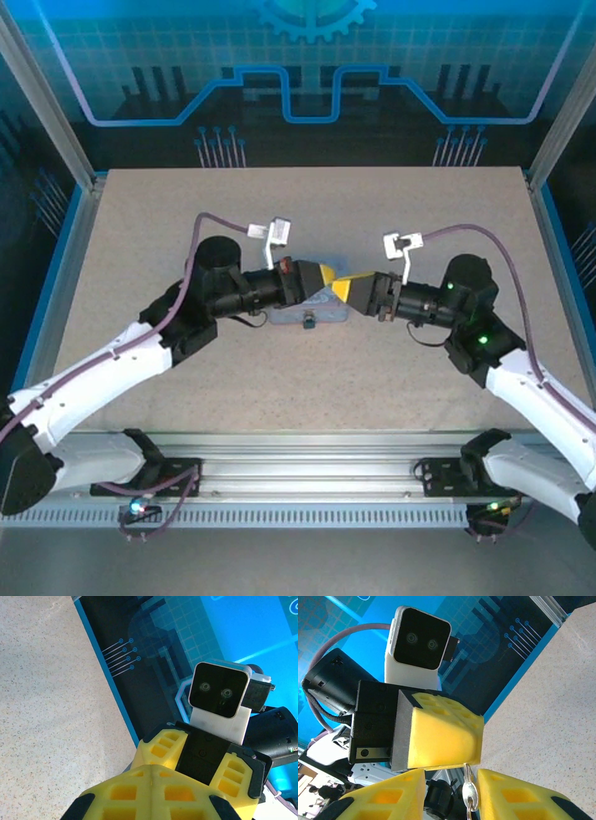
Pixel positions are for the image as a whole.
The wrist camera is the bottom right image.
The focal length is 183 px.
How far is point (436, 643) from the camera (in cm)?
14.9
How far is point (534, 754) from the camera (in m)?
0.453
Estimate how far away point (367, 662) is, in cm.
67.2
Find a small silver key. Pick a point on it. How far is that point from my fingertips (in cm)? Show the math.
Where the fingertips would meet: pixel (450, 777), depth ≈ 9.3 cm
Small silver key: pixel (469, 794), depth ≈ 9.1 cm
Forward = object depth - fingertip depth = 9.1 - 9.3 = -0.2 cm
Right of the fingertips ≈ 0.9 cm
Down from the fingertips ≈ 0.8 cm
Distance = √(forward² + right² + down²) = √((-0.2)² + 0.9² + 0.8²) = 1.2 cm
